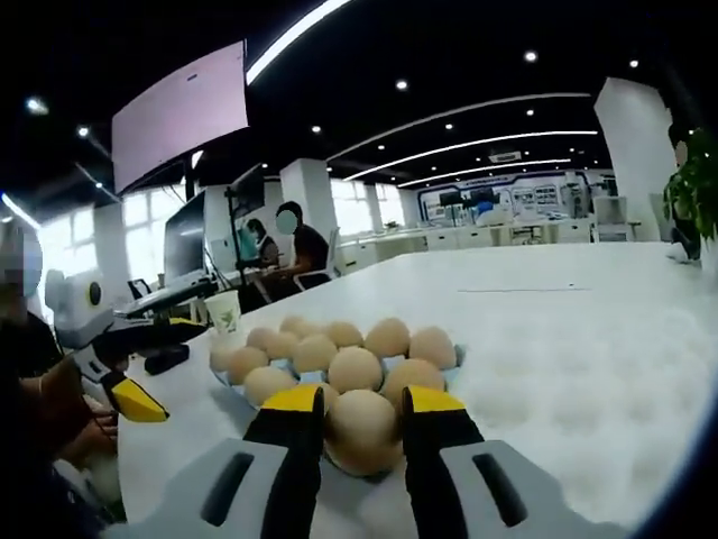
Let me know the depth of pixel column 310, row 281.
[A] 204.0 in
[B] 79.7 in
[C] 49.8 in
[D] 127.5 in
B
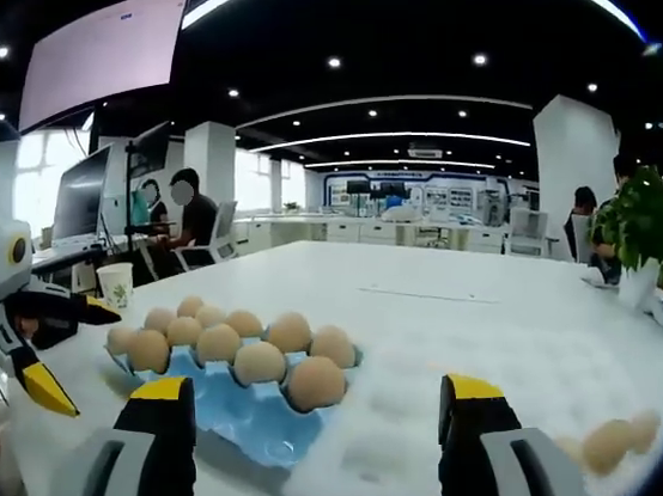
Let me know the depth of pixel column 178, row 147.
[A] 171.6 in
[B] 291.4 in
A
